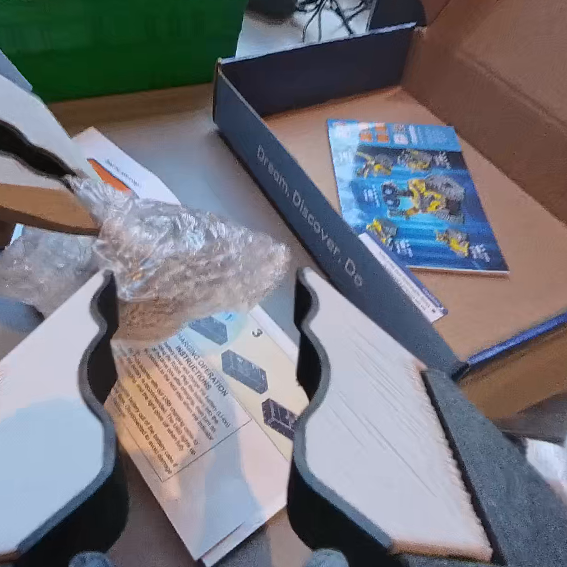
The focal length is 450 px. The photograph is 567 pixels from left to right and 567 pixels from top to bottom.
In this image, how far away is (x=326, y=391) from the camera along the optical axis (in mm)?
90

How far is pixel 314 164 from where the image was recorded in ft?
1.436

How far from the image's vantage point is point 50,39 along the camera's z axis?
0.387 meters

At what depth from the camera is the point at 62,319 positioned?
10.1cm

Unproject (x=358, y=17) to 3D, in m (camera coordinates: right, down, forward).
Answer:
(0.085, -0.334, 0.632)

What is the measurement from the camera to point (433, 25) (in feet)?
1.666

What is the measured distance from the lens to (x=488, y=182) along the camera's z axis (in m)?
0.460

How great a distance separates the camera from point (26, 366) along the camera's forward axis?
0.085m

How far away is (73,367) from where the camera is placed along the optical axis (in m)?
0.086

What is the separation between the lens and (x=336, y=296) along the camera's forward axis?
0.123m

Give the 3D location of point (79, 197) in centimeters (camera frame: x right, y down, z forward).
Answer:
(-8.0, -3.3, 16.8)
